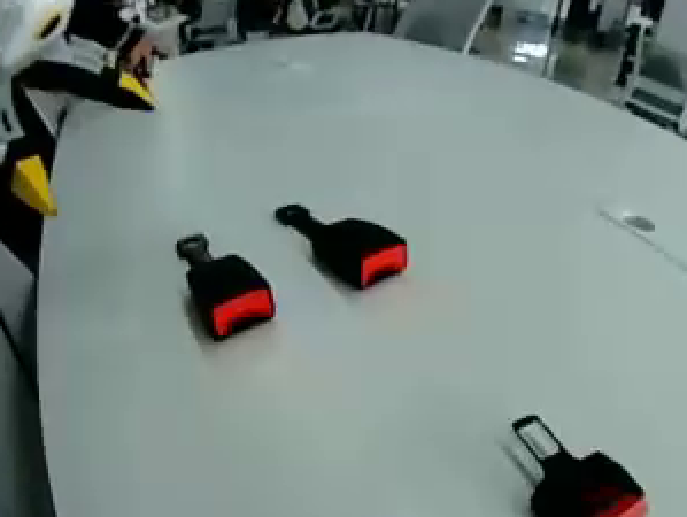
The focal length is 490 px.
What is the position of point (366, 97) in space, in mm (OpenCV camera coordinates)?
(30, -302, 877)

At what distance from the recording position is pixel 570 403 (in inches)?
10.71

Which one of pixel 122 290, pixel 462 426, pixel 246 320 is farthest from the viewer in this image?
pixel 122 290

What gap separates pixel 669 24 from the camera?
3.765 meters

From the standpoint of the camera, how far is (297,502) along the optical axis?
224 mm

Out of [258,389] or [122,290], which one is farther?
[122,290]

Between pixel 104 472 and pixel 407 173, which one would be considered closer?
pixel 104 472

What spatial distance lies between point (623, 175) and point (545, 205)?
0.730ft

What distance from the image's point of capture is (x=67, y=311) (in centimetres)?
36.9

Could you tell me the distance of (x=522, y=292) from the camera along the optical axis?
36.9 cm

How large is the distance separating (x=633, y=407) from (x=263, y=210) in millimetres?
378

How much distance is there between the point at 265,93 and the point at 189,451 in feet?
2.645

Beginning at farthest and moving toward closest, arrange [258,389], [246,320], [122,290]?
[122,290] → [246,320] → [258,389]

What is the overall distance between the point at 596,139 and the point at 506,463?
28.30 inches

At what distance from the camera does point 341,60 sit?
123.5 centimetres

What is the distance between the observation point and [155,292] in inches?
15.01

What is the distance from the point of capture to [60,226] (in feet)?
1.656

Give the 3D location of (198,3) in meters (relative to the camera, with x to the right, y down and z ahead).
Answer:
(-1.709, -2.889, 4.724)

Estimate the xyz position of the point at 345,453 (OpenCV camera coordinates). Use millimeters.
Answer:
(-1, 105, 249)

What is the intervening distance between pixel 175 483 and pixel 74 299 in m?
0.224

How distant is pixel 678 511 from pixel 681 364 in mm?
139

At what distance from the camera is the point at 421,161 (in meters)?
0.598

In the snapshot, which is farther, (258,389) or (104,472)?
(258,389)
